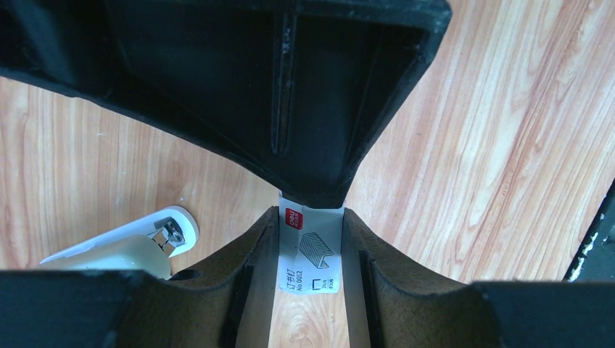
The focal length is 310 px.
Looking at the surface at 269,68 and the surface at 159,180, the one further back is the surface at 159,180.
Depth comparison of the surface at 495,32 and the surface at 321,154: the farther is the surface at 495,32.
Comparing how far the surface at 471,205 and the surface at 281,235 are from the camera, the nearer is the surface at 281,235.
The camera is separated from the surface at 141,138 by 183 millimetres.
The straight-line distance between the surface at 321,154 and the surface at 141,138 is 139 millimetres.
